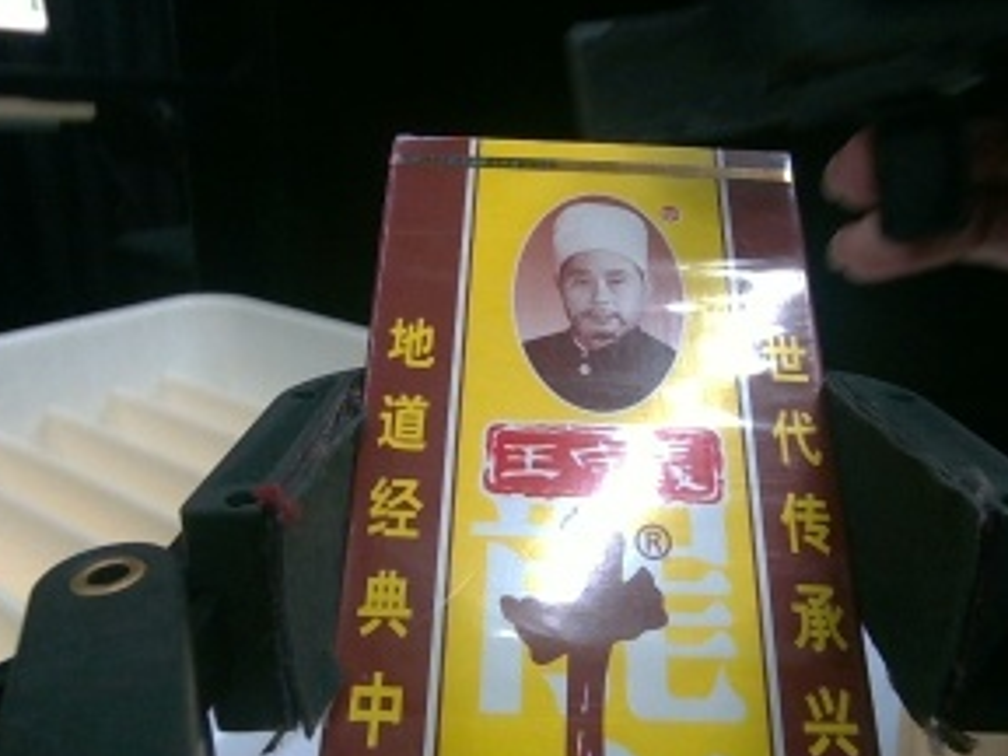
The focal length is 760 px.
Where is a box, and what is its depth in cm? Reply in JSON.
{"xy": [600, 645], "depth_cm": 7.3}
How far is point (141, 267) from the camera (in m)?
1.753
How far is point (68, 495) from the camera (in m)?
0.258
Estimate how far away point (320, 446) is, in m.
0.074
